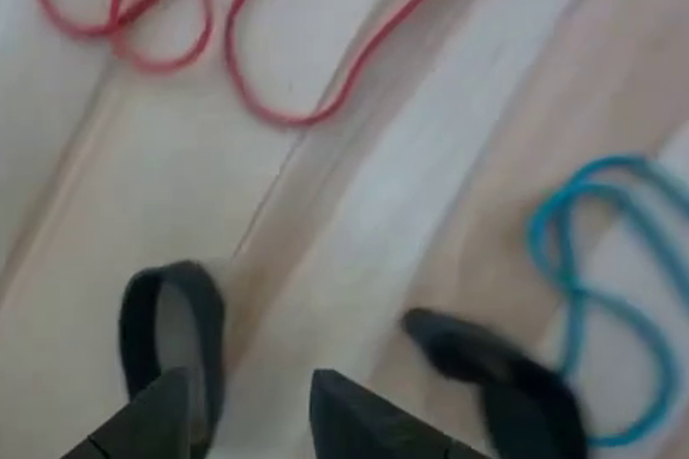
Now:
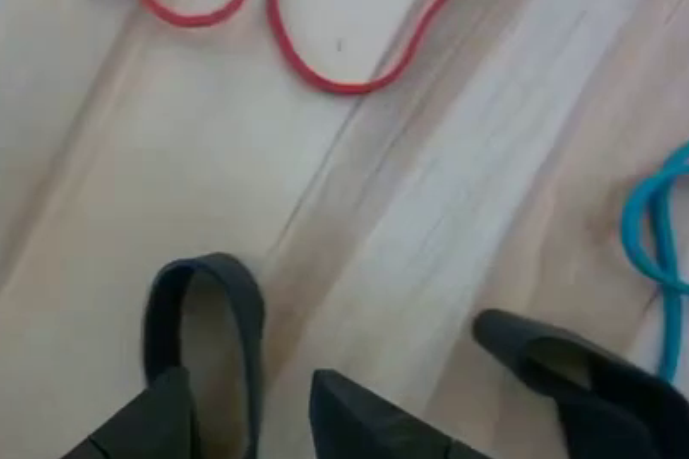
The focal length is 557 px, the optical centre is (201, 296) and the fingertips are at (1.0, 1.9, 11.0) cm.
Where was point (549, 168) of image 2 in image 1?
[469, 185]
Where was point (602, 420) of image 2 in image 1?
[511, 402]
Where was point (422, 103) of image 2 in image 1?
[358, 132]
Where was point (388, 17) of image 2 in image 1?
[327, 61]
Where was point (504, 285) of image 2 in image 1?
[430, 286]
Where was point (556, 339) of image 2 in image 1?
[475, 337]
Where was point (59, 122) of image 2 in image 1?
[51, 153]
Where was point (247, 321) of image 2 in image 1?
[206, 321]
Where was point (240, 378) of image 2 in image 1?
[200, 366]
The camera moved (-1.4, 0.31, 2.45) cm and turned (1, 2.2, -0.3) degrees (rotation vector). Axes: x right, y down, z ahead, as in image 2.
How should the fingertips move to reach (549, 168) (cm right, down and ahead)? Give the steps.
Match in image 1: (469, 185)
Lens distortion: small
Corrected for the turn = (469, 185) rotated by (-1, -2.2, 0.3) degrees = (443, 198)
Shift in x = 443 - 549 = -106 px
Pixels from centre = 443 - 201 = 242 px
Depth = (focal length * move right - pixels from centre * move ahead) / shift = (557 * (-1.4) - 242 * 2.45) / (-106) = (-779.8 - 592.9) / (-106) = -1372.7 / (-106) = 13.0 cm
Right of the camera = (x - centre x) * depth / focal length = (549 - 201) * 13.0 / 557 = 8.1 cm
Down from the camera = (y - centre y) * depth / focal length = (168 - 296) * 13.0 / 557 = -3.0 cm
From the fingertips = (right, down, depth) - fingertips = (8.1, -3.0, 13.0) - (1.0, 1.9, 11.0) = (7.1, -4.9, 2.0) cm
Between the fingers? no
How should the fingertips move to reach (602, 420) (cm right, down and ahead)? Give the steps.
Match in image 1: (511, 402)
Lens distortion: small
Corrected for the turn = (511, 402) rotated by (-1, -2.2, 0.3) degrees = (484, 411)
Shift in x = 484 - 602 = -118 px
Pixels from centre = 484 - 201 = 283 px
Depth = (focal length * move right - pixels from centre * move ahead) / shift = (557 * (-1.4) - 283 * 2.45) / (-118) = (-779.8 - 693.35) / (-118) = -1473.15 / (-118) = 12.5 cm
Right of the camera = (x - centre x) * depth / focal length = (602 - 201) * 12.5 / 557 = 9.0 cm
Down from the camera = (y - centre y) * depth / focal length = (420 - 296) * 12.5 / 557 = 2.8 cm
From the fingertips = (right, down, depth) - fingertips = (9.0, 2.8, 12.5) - (1.0, 1.9, 11.0) = (8.0, 0.9, 1.5) cm
Between the fingers? no
